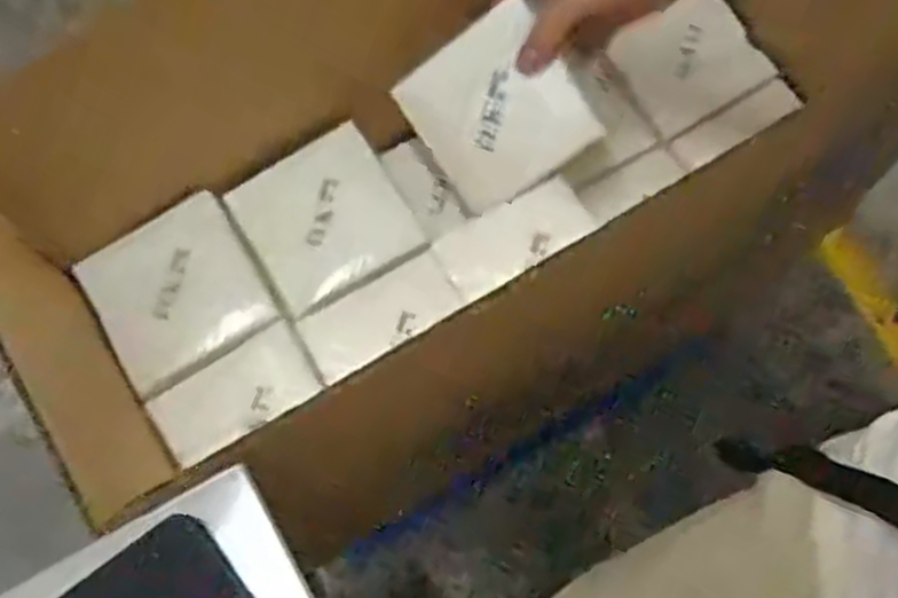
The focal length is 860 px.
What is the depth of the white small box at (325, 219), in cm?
66.5
